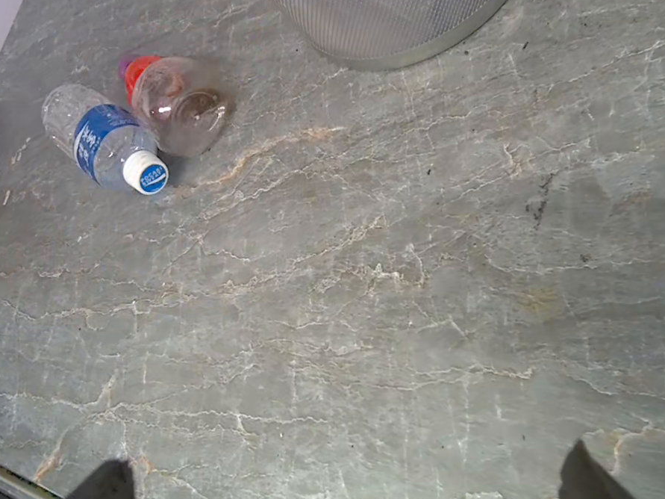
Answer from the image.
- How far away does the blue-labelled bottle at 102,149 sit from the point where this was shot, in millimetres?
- 430 millimetres
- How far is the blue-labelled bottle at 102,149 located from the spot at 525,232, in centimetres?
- 34.6 centimetres
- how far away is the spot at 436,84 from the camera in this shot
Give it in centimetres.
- 35.9 centimetres
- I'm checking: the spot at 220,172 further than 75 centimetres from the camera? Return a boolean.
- False
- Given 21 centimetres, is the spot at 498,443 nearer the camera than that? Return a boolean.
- False
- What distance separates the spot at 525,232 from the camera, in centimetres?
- 30.3 centimetres
